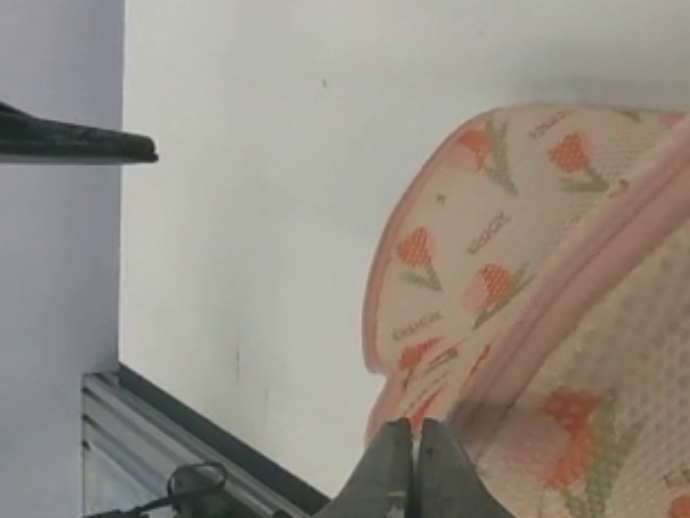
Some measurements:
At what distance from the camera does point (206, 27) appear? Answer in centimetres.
approximately 66.7 centimetres
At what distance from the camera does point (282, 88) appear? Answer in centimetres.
approximately 59.6 centimetres
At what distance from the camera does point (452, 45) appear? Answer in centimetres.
approximately 46.8 centimetres
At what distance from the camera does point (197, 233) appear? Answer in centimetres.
approximately 69.7 centimetres
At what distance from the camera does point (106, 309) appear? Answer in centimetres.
approximately 90.0 centimetres
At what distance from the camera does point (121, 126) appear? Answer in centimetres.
approximately 87.4 centimetres
